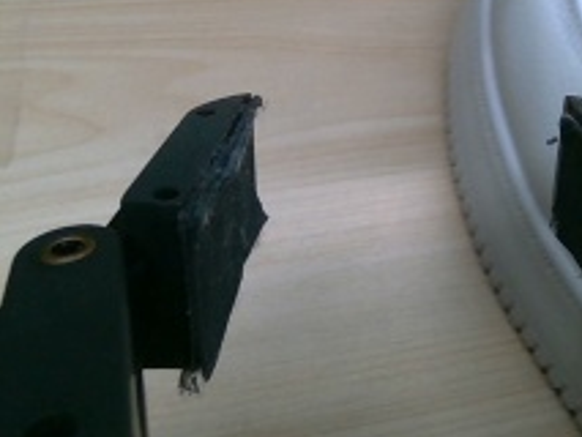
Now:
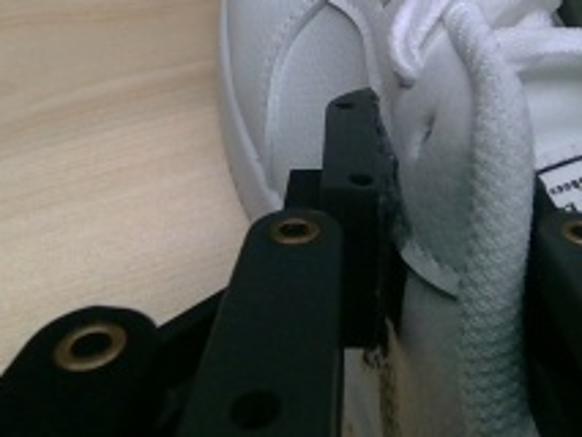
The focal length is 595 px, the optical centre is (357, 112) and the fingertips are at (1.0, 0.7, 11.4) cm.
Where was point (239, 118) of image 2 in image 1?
[528, 199]
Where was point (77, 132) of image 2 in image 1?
[321, 177]
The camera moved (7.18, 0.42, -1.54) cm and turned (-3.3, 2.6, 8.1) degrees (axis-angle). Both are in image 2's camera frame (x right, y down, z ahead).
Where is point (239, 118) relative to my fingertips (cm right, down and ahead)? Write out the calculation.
Same point in image 1: (528, 199)
Lens distortion: small
Without the rotation = (528, 199) rotated by (3.3, -2.6, -8.1) degrees = (506, 141)
Parallax in x = 506 - 239 = 267 px
Pixels from centre = 506 - 357 = 149 px
Depth = (focal length * move right - pixels from centre * move ahead) / parallax = (595 * 7.18 - 149 * (-1.54)) / 267 = (4272.1 - (-229.46)) / 267 = 4501.56 / 267 = 16.9 cm
Right of the camera = (x - centre x) * depth / focal length = (239 - 357) * 16.9 / 595 = -3.4 cm
Down from the camera = (y - centre y) * depth / focal length = (118 - 112) * 16.9 / 595 = 0.2 cm
From the fingertips = (right, down, depth) - fingertips = (-3.4, 0.2, 16.9) - (1.0, 0.7, 11.4) = (-4.4, -0.5, 5.5) cm
Between the fingers? no
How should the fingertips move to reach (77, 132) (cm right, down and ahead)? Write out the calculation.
Same point in image 1: (321, 177)
Lens distortion: small
Without the rotation = (321, 177) rotated by (3.3, -2.6, -8.1) degrees = (301, 149)
Parallax in x = 301 - 77 = 224 px
Pixels from centre = 301 - 357 = -56 px
Depth = (focal length * move right - pixels from centre * move ahead) / parallax = (595 * 7.18 - (-56) * (-1.54)) / 224 = (4272.1 - 86.24) / 224 = 4185.86 / 224 = 18.7 cm
Right of the camera = (x - centre x) * depth / focal length = (77 - 357) * 18.7 / 595 = -8.8 cm
Down from the camera = (y - centre y) * depth / focal length = (132 - 112) * 18.7 / 595 = 0.6 cm
From the fingertips = (right, down, depth) - fingertips = (-8.8, 0.6, 18.7) - (1.0, 0.7, 11.4) = (-9.8, -0.1, 7.3) cm
Between the fingers? no
